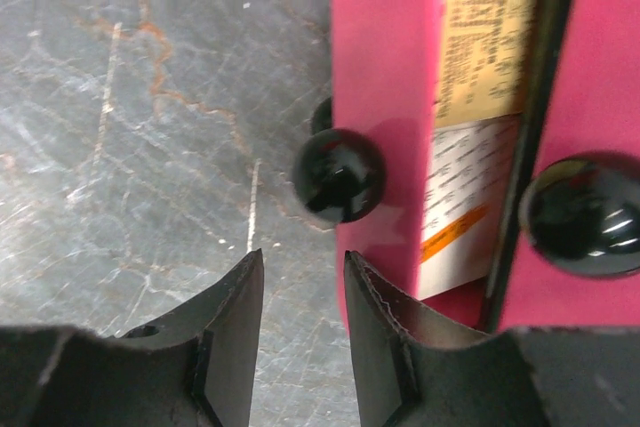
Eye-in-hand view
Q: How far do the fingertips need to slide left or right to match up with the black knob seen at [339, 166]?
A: Roughly 1.1 centimetres right for the black knob seen at [339, 166].
